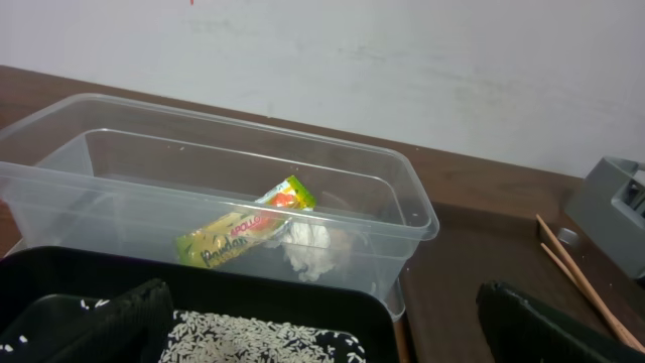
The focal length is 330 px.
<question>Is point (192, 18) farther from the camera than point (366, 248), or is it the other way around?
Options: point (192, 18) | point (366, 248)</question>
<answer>point (192, 18)</answer>
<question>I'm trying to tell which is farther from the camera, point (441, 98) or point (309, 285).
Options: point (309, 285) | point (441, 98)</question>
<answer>point (441, 98)</answer>
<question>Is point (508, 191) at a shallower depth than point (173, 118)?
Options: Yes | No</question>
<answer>No</answer>
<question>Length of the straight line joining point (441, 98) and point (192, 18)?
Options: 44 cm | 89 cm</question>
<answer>44 cm</answer>
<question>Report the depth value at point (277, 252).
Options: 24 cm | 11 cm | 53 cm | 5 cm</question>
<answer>24 cm</answer>
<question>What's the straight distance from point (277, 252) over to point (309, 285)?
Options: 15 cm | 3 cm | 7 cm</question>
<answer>3 cm</answer>
